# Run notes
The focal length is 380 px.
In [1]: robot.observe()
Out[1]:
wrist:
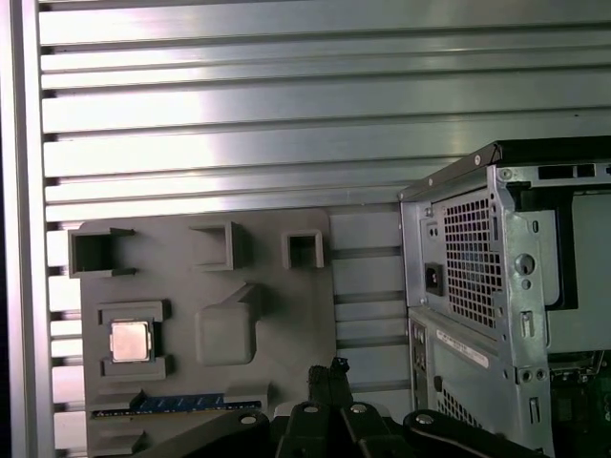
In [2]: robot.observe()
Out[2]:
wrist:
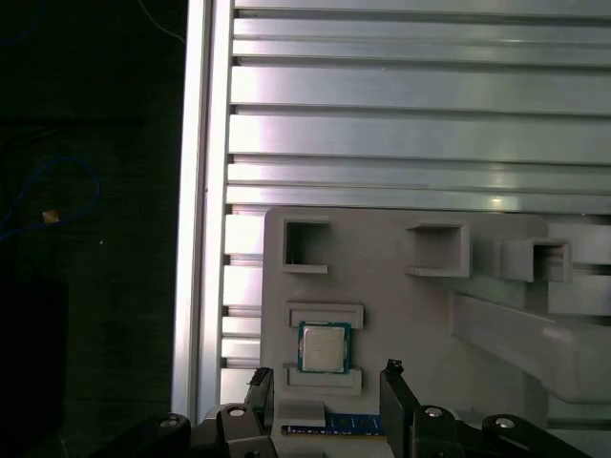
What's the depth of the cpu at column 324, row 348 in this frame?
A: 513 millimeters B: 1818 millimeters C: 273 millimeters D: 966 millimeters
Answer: C
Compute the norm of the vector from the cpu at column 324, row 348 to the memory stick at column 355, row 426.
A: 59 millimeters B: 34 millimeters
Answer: A
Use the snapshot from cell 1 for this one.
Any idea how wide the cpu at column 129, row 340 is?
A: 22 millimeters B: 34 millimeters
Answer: B
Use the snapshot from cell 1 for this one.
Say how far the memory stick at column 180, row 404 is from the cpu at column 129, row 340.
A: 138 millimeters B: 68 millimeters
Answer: B
